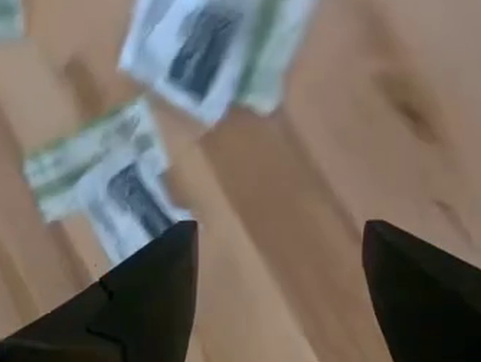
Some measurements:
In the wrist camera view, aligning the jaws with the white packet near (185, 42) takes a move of 3.4 cm to the left and 3.3 cm up.
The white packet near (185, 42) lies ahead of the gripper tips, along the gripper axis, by 9.5 cm.
